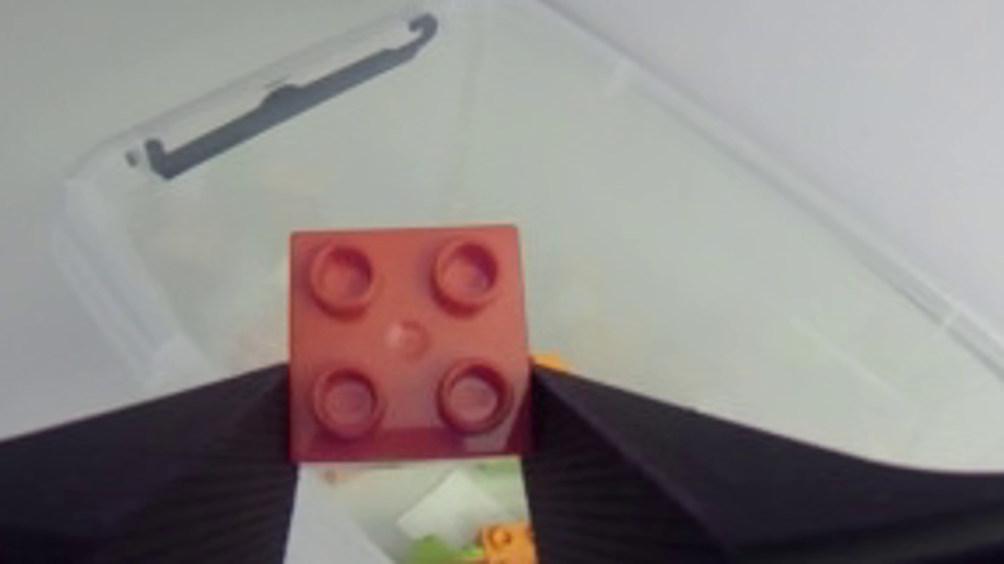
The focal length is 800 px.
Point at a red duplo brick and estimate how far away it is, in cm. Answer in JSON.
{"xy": [411, 366], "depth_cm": 9.7}
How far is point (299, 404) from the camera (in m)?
0.10
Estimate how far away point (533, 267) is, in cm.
33.0
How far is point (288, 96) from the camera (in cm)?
25.6
